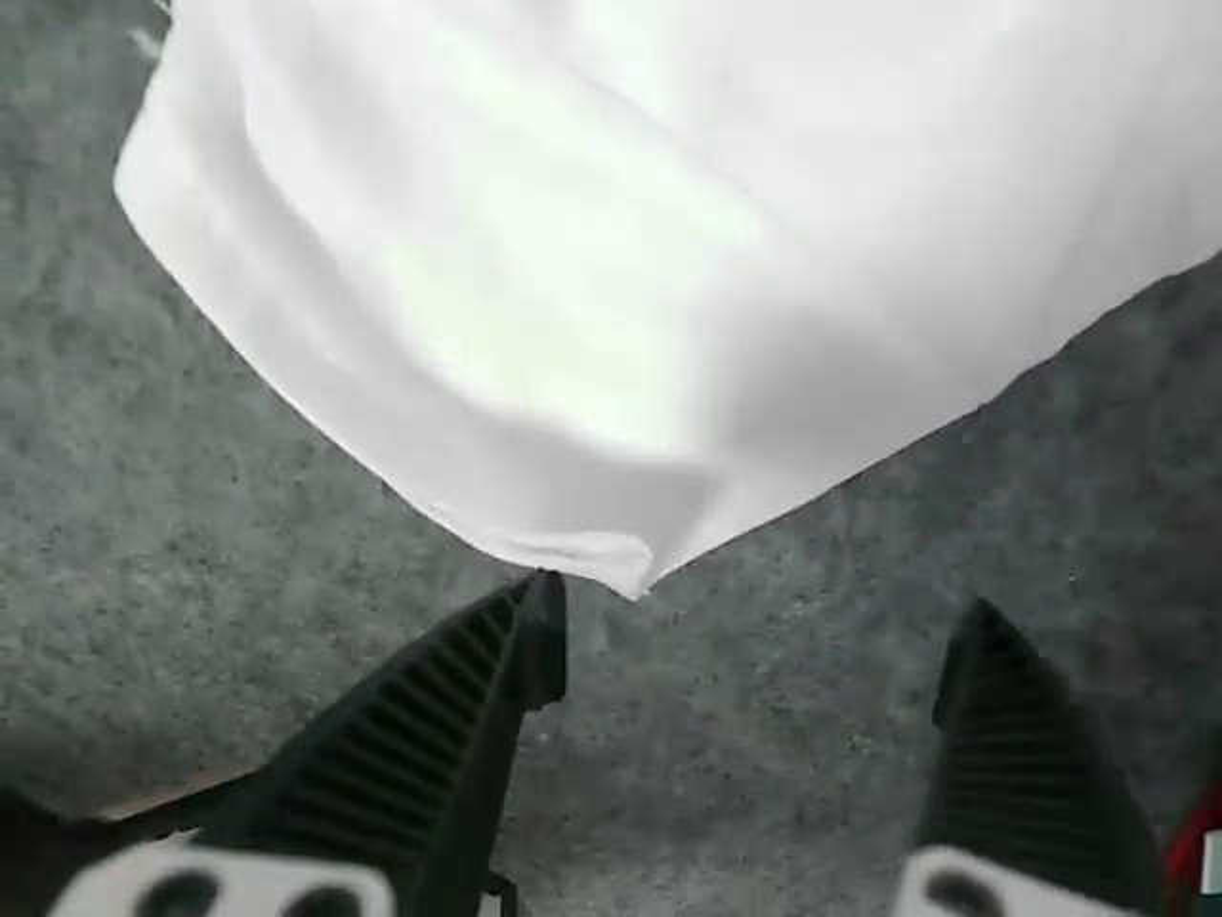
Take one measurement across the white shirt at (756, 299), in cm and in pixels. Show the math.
Physical size: about 16.7 cm
Endpoints: (191, 299), (1129, 299)
Apparent size = 1129 - 191 = 938 px
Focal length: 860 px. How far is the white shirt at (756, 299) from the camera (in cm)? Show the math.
Depth = focal length * physical size / apparent size = 860 * 16.7 / 938 = 15.3 cm
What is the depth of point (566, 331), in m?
0.157
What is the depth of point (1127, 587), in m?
0.180
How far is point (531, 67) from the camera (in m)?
0.137
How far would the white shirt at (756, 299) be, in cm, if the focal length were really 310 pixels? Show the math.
Depth = focal length * physical size / apparent size = 310 * 16.7 / 938 = 5.5 cm
